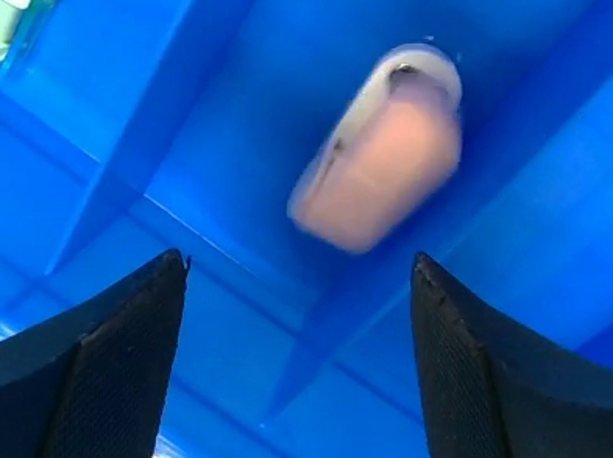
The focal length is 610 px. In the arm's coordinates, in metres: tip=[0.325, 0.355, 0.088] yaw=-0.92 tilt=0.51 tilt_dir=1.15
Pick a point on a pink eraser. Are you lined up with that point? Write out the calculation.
Pink eraser: at (403, 155)
Spot straight below the gripper: (317, 227)
Gap right in the picture ≈ 0.023 m
Gap up in the picture ≈ 0.025 m
Picture right, in the arm's axes = (cos(yaw), sin(yaw)) = (cos(-0.92), sin(-0.92)) = (0.606, -0.796)
Picture up, in the arm's axes = (-sin(yaw), cos(yaw)) = (0.796, 0.606)
Move = gap right × picture right + gap up × picture up = 0.023 × (0.606, -0.796) + 0.025 × (0.796, 0.606) = (0.034, -0.003) m
Target = tip + move = (0.325, 0.355) + (0.034, -0.003) = (0.359, 0.352) m
Length of the move = √(0.034² + (-0.003)²) = 0.034 m
Lined up (within 0.02 m)? 0.034 ≥ 0.02, so no
